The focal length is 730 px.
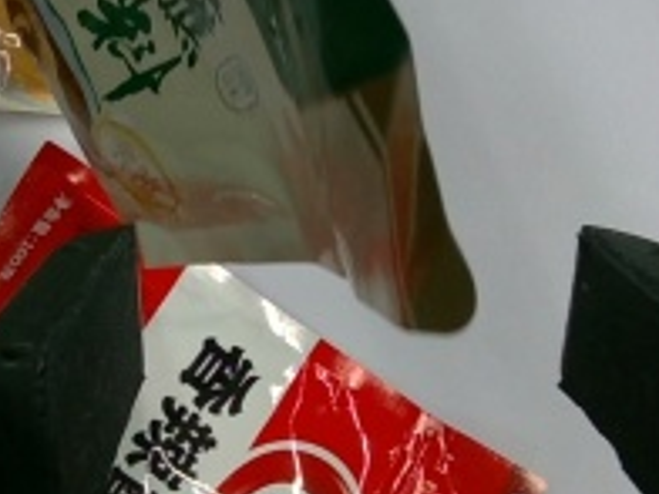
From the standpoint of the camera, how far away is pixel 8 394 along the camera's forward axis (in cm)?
6.6

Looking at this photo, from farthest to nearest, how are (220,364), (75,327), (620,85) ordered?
(620,85), (220,364), (75,327)

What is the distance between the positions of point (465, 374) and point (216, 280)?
0.108 metres

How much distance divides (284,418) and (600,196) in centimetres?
18.0

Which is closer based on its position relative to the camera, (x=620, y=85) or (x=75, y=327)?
(x=75, y=327)

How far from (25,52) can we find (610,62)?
0.270 meters

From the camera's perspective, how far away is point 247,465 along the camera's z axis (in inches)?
10.28

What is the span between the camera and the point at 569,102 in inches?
13.76

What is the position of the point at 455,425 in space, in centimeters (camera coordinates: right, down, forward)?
(4.9, 7.0, 29.2)

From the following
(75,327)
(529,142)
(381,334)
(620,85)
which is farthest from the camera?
(620,85)

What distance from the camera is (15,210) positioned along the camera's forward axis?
24.8 centimetres

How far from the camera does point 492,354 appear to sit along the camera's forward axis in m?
0.305

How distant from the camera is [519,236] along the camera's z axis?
1.058 ft

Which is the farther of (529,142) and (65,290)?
(529,142)

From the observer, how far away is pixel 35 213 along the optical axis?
0.814 feet

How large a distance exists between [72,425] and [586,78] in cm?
33.5

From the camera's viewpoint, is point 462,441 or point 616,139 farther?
point 616,139

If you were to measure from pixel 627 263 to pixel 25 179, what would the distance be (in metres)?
0.217

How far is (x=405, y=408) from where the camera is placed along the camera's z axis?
0.283m

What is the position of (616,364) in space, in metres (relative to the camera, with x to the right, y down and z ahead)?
(0.035, 0.014, 0.092)

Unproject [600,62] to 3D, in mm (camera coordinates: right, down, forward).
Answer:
(132, -91, 361)

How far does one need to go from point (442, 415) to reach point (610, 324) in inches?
8.12

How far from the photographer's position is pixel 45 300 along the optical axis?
0.254ft
